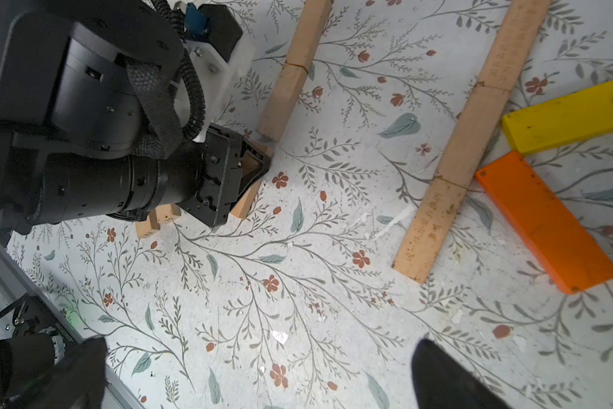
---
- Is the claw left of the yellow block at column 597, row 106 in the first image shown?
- yes
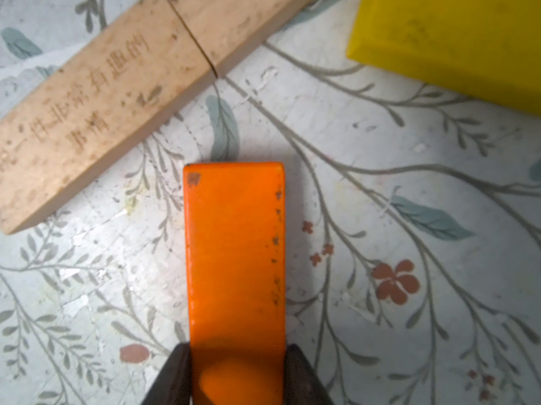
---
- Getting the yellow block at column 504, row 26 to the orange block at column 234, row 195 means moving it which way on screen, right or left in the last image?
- left
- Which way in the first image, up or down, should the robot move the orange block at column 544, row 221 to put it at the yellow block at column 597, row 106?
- up
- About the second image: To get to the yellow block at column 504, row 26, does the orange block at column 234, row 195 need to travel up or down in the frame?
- up
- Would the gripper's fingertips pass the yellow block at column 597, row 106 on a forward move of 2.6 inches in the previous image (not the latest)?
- no
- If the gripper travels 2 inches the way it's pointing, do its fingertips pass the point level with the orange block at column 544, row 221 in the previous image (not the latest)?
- no
